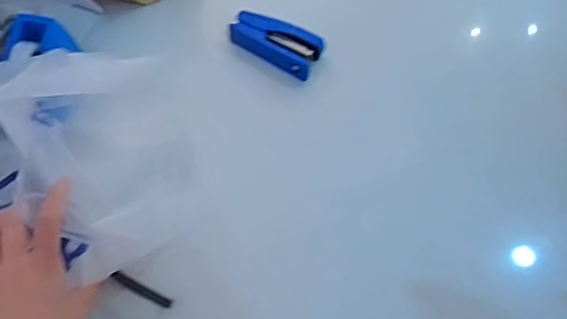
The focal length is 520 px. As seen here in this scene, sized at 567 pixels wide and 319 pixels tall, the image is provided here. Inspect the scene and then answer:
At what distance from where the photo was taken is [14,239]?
1.360 feet

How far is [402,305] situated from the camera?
1.739 feet

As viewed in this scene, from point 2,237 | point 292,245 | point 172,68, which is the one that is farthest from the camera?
point 172,68

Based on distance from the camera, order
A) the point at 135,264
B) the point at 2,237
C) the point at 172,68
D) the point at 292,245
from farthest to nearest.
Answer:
the point at 172,68, the point at 292,245, the point at 135,264, the point at 2,237

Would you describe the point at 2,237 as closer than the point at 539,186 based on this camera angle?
Yes

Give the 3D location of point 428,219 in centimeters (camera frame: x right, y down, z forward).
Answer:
(16.1, 6.6, 57.4)

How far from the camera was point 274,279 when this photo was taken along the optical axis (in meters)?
0.54

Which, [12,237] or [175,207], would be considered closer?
[12,237]

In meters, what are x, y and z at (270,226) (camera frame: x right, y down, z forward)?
(-0.014, 0.074, 0.574)

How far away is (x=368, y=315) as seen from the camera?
0.53 metres

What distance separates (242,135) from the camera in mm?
613

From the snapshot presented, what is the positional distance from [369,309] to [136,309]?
22.9cm

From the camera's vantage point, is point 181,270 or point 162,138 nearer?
point 181,270

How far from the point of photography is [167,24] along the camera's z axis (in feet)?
2.26

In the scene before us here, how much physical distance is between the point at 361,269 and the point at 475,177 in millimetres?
178

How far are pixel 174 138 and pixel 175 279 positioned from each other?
163 millimetres

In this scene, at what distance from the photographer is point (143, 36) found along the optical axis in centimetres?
66.9

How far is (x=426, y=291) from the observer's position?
534 mm

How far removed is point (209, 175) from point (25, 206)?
20.0 cm

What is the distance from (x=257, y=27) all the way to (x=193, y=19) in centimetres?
10.1

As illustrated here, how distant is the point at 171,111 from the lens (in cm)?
61.0

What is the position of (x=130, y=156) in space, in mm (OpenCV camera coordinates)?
(-167, -3, 571)

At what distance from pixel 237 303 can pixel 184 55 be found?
0.31 metres
